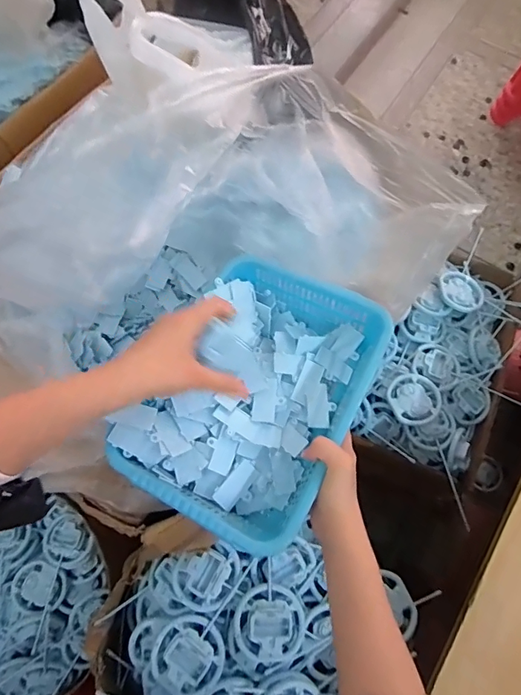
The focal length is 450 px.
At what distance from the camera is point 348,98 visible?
59.9cm

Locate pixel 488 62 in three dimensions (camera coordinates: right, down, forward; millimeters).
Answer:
(893, -1116, 1746)

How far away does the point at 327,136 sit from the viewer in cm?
61.6

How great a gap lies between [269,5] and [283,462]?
1.819 ft

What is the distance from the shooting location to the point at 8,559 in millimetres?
903

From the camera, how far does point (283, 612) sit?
25.37 inches

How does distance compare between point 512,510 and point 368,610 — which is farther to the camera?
point 512,510

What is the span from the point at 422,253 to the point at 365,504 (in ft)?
2.997

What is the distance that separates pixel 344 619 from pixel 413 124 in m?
1.763

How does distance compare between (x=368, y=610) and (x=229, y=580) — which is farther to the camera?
(x=229, y=580)

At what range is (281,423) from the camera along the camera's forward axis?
1.612ft

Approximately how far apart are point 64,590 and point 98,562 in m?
0.076

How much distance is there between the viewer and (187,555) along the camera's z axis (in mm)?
677

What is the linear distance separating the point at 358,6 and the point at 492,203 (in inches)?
41.70

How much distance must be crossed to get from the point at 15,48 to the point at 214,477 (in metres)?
0.715

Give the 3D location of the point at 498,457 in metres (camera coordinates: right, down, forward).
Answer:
(0.628, 0.290, 1.174)

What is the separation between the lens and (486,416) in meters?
0.890

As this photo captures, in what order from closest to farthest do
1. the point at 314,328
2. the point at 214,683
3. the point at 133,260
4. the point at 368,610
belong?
the point at 368,610
the point at 133,260
the point at 314,328
the point at 214,683

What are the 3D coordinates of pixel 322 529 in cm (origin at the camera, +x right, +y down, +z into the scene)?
(5.7, 16.7, 41.1)

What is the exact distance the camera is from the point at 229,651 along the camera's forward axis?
2.163ft

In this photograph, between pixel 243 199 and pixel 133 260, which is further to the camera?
pixel 243 199

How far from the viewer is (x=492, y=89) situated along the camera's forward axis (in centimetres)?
170.2

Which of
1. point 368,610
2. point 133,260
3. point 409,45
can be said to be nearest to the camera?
point 368,610
